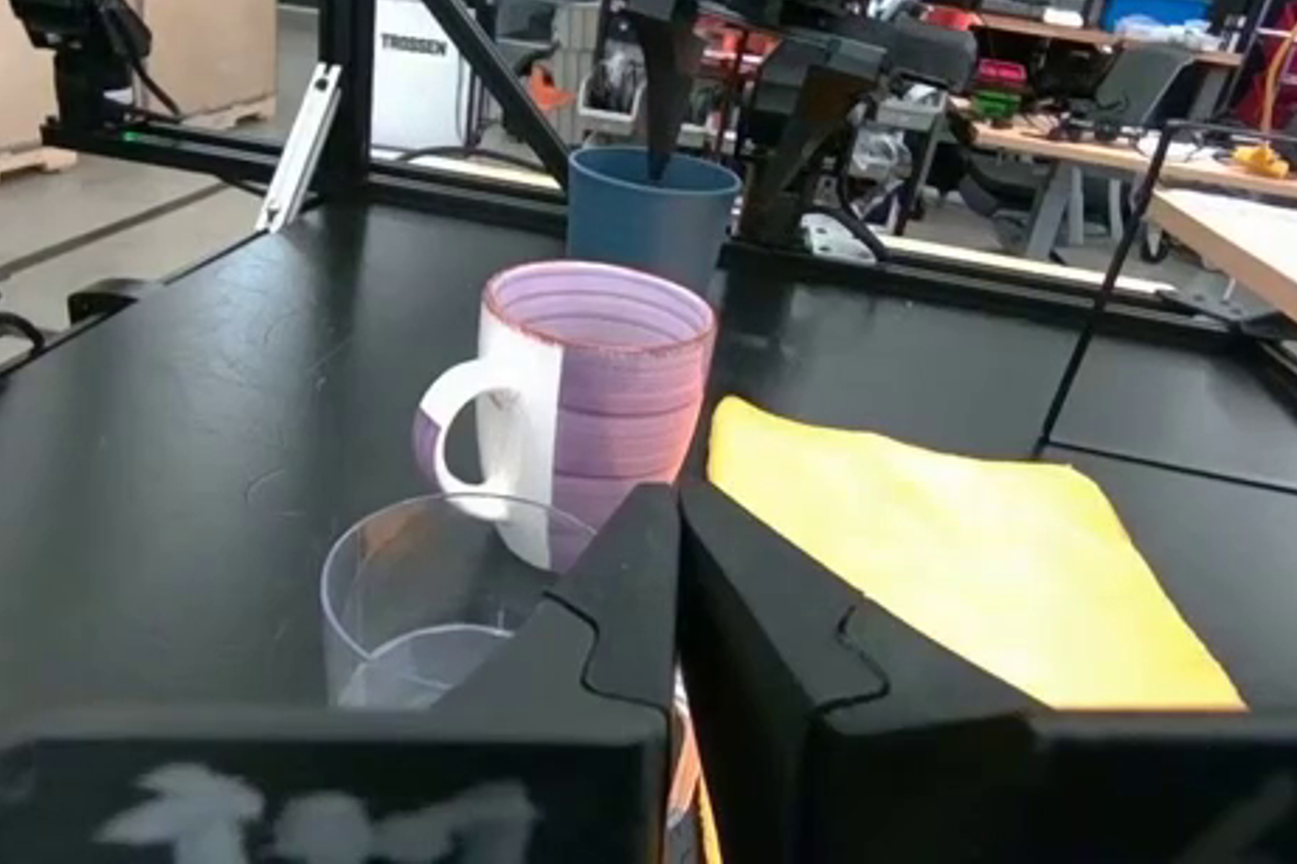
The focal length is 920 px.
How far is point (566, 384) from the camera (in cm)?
30.2
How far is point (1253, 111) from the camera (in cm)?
375.7
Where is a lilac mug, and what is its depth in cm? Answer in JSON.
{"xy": [586, 375], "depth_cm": 30.2}
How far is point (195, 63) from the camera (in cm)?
354.9
